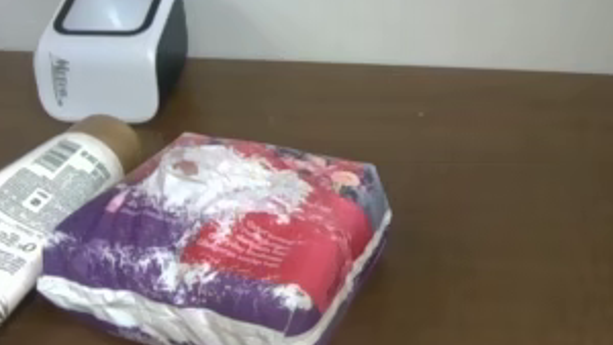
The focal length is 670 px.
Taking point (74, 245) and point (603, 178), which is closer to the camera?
point (74, 245)

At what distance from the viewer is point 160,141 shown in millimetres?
514

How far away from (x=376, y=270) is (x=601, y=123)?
0.843 feet

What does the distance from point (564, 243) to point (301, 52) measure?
1.112 feet

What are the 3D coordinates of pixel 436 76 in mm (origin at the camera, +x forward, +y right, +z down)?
(593, 119, -88)

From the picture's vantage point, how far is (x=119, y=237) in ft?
1.021

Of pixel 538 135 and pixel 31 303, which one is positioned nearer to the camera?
pixel 31 303

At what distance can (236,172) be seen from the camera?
1.130 feet

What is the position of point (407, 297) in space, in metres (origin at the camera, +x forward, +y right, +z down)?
(0.352, 0.055, 0.066)

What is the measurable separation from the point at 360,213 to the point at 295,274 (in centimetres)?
5.8

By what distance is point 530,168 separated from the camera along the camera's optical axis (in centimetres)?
45.4

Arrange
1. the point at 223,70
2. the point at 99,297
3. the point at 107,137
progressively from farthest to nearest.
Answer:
the point at 223,70
the point at 107,137
the point at 99,297

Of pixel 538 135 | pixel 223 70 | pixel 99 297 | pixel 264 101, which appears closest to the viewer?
pixel 99 297

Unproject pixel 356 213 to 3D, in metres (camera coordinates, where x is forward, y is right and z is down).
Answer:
(0.325, 0.025, 0.020)

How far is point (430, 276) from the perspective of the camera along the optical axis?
1.192 ft

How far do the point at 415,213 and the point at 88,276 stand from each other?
0.195 meters

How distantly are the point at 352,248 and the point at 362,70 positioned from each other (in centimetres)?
33.3

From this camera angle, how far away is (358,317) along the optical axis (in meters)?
0.342

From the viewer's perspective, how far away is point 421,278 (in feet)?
1.189

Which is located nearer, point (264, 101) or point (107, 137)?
point (107, 137)

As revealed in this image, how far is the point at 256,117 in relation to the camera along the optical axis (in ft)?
1.773

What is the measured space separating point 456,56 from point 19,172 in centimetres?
38.4

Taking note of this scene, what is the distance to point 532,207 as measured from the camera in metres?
0.412
